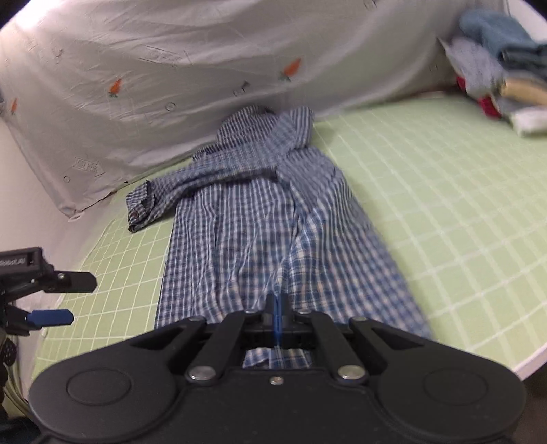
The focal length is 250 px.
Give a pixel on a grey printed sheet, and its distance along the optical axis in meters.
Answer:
(154, 85), 0.529 meters

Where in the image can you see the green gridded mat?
[444, 191]

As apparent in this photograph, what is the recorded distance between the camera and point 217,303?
0.241 meters

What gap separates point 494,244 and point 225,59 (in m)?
0.632

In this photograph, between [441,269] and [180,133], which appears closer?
[441,269]

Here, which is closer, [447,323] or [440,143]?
[447,323]

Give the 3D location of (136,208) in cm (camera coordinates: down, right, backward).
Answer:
(-5.9, -29.0, -46.3)

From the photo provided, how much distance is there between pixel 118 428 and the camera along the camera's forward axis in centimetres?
3.2

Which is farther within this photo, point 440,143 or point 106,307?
point 440,143

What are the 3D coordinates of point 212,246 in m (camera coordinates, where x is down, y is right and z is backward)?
(0.010, -0.079, -0.298)

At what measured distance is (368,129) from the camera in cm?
49.2

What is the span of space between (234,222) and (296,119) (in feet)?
0.926

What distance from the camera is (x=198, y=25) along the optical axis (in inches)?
16.49

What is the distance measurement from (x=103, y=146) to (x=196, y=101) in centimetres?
36.3

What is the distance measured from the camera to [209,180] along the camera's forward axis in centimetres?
42.4

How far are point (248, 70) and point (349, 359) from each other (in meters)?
0.639

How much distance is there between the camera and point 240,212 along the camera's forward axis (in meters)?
0.353

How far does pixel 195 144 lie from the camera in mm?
667

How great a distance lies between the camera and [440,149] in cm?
37.2
